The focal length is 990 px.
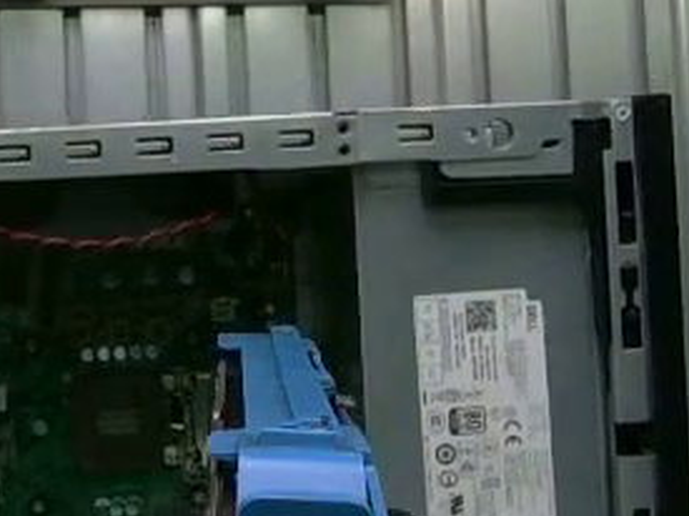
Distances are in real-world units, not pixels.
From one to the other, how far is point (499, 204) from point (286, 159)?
0.074 metres

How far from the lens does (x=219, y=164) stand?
11.99 inches

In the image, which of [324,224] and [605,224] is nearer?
[605,224]

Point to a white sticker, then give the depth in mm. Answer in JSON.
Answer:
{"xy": [494, 394], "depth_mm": 338}

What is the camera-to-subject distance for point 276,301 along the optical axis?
0.465m

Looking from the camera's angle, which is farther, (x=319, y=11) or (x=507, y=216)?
(x=319, y=11)

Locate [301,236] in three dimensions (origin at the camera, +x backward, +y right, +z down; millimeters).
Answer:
(-464, -21, -10)

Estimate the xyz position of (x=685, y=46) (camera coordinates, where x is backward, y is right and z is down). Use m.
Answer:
(-0.507, 0.169, -0.106)

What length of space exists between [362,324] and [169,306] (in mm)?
155

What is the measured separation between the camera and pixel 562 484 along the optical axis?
1.127ft

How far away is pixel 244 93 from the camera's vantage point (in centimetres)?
47.7

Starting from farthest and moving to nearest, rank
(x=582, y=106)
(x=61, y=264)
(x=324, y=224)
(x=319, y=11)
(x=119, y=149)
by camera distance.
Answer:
(x=319, y=11) → (x=61, y=264) → (x=324, y=224) → (x=582, y=106) → (x=119, y=149)

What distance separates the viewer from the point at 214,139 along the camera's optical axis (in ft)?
0.999

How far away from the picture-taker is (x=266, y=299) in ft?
1.522

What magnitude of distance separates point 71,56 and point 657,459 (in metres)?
0.309

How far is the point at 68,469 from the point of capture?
459 mm

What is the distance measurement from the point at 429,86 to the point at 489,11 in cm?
4.8

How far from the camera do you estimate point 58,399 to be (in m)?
0.455
